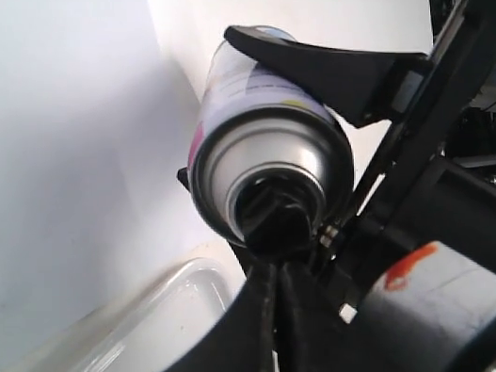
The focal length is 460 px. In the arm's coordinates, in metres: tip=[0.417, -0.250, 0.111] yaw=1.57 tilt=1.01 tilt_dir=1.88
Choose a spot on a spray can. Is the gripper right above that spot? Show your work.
Spray can: pixel (270, 160)
Where the gripper would land: (4, 251)
Error right in the picture ≈ 0.013 m
Error up in the picture ≈ 0.039 m
Picture right, in the arm's axes = (cos(yaw), sin(yaw)) = (cos(1.57), sin(1.57)) = (0.001, 1.000)
Picture up, in the arm's axes = (-sin(yaw), cos(yaw)) = (-1.000, 0.001)
Move = error right × picture right + error up × picture up = 0.013 × (0.001, 1.000) + 0.039 × (-1.000, 0.001) = (-0.039, 0.013) m
Target = tip + move = (0.417, -0.250) + (-0.039, 0.013) = (0.378, -0.237) m
Distance to move = √((-0.039)² + 0.013²) = 0.041 m
Lined up (within 0.02 m)? 0.041 ≥ 0.02, so no
